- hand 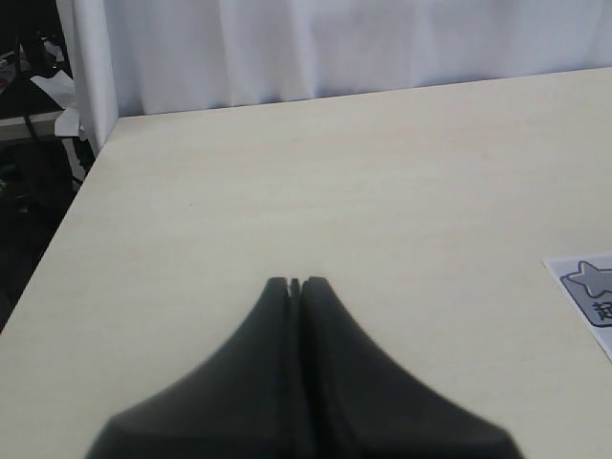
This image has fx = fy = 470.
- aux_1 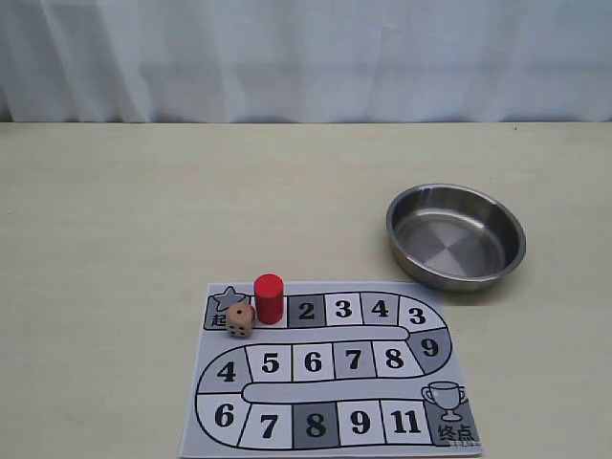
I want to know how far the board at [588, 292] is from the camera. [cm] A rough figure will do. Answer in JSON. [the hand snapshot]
{"result_cm": 34}

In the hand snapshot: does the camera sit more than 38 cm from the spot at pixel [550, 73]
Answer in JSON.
{"result": true}

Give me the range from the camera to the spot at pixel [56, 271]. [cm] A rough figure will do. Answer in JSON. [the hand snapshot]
{"result_cm": 43}

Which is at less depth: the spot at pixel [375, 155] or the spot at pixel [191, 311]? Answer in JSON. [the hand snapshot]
{"result": "spot at pixel [191, 311]"}

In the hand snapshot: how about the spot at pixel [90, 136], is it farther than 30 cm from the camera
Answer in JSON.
{"result": true}

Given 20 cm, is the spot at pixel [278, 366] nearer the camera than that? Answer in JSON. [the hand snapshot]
{"result": true}

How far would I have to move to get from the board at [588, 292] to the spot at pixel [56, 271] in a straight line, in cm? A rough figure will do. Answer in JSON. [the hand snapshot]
{"result_cm": 43}

